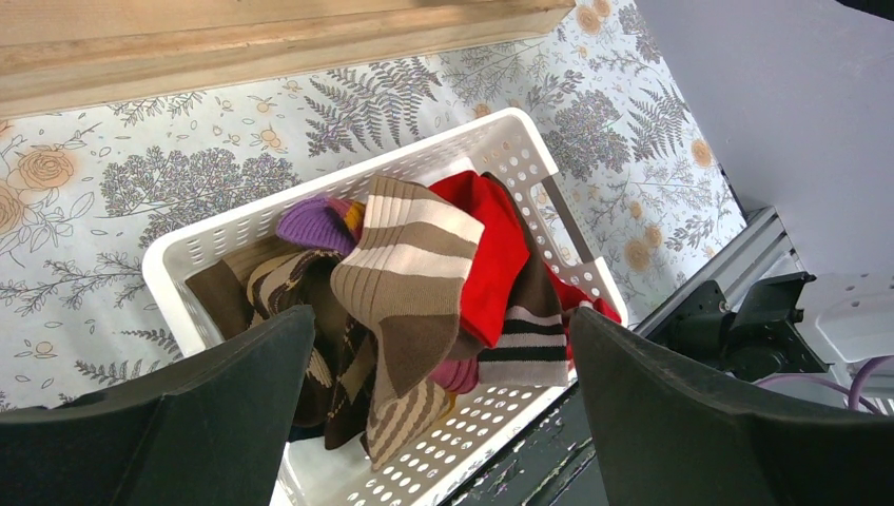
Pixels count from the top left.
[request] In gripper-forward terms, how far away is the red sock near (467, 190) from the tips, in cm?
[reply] Around 16.9 cm forward.
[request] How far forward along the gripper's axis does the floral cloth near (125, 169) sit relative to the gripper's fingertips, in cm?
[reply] Roughly 16.5 cm ahead of the tips.
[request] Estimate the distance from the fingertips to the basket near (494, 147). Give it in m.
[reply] 0.284 m.
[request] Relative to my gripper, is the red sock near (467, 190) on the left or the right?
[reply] The answer is right.
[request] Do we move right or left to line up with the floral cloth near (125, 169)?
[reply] I'd say left.
